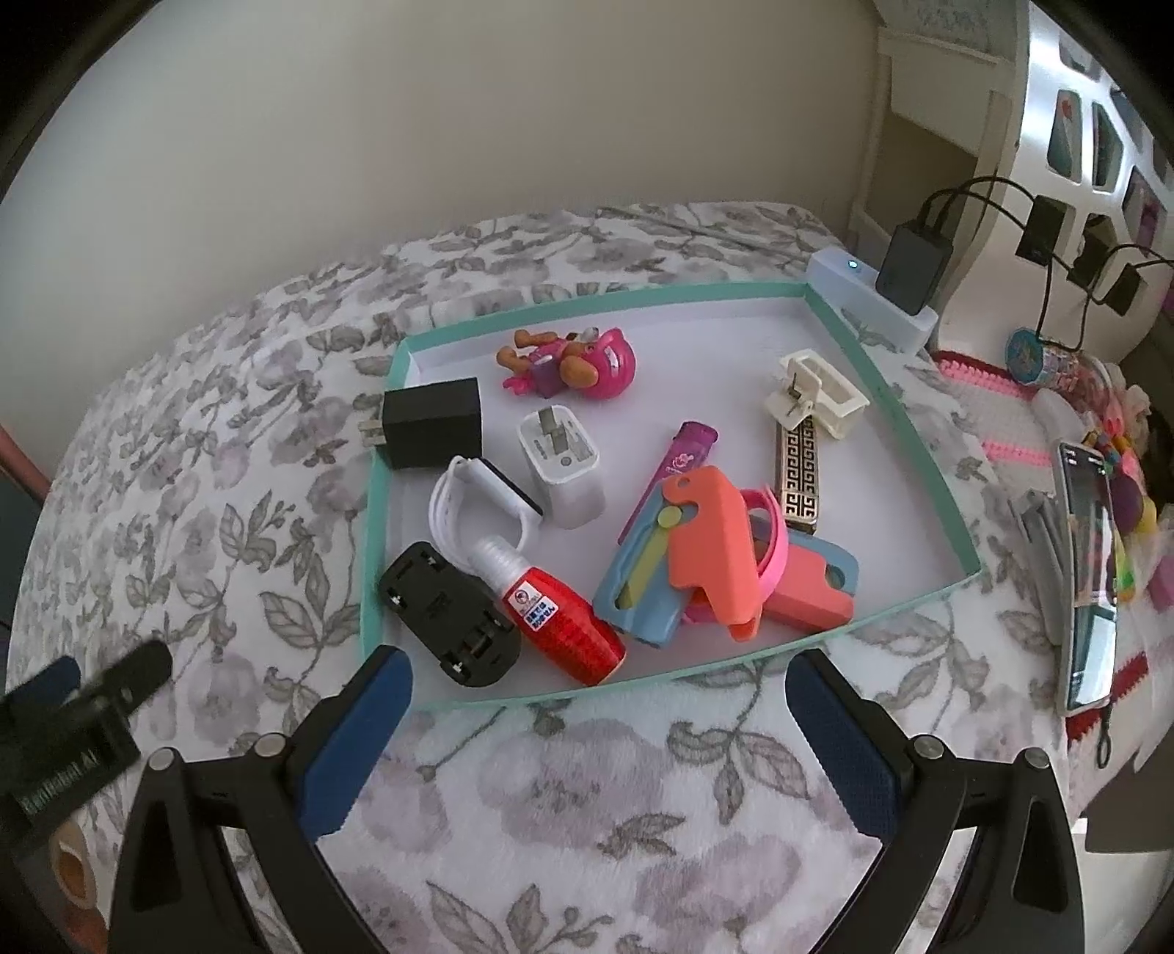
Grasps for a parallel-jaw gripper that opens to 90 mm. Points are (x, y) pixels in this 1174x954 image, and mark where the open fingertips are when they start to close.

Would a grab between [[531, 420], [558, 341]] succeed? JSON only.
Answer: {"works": true}

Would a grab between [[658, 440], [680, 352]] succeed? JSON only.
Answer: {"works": false, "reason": "misses"}

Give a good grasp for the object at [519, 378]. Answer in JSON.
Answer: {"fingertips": [[601, 429], [637, 348]]}

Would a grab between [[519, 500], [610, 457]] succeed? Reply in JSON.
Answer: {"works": true}

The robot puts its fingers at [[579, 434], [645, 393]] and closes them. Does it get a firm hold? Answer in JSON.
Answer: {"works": false, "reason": "misses"}

